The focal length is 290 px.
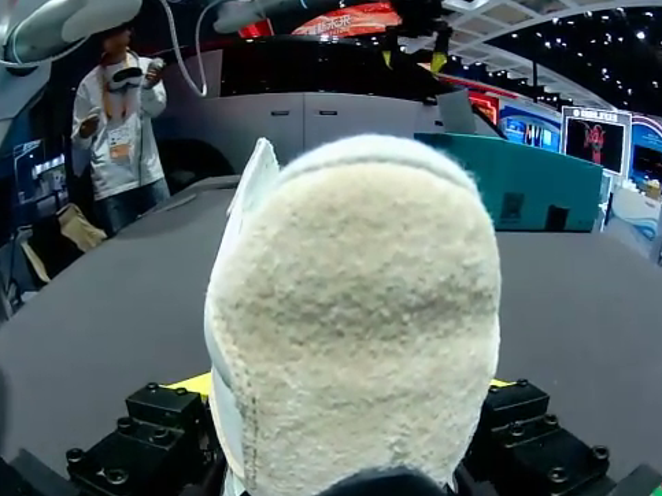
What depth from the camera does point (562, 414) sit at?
0.102 m

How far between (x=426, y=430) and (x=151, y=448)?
6.4 centimetres

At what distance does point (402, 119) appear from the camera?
7.972 feet

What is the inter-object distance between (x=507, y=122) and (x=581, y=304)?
526.3 centimetres

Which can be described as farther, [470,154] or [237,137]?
[237,137]

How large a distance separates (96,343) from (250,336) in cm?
20.5

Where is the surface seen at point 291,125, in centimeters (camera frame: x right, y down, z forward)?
(-34.4, -106.0, 233.7)

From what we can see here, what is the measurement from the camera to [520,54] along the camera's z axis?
3441 mm

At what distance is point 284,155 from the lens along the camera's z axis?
7.919 feet

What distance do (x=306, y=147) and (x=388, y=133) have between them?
0.747 meters

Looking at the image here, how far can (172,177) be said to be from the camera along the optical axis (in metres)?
2.319

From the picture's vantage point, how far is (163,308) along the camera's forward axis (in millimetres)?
209

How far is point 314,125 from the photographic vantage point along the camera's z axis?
235.8 centimetres

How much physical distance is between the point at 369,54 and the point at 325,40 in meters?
0.425

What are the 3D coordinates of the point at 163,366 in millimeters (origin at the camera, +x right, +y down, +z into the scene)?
(-105, 72, 149)

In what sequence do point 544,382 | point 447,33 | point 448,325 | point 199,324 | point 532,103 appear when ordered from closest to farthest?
point 448,325, point 544,382, point 199,324, point 447,33, point 532,103

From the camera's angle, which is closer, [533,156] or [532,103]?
[533,156]

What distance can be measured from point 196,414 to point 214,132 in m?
2.649

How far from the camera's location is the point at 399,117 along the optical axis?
7.937ft

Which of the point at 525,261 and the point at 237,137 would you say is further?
the point at 237,137

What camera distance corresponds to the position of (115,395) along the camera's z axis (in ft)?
0.394

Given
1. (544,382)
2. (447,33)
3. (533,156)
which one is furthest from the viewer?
(447,33)

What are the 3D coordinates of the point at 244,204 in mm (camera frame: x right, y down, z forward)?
(-34, -17, 111)
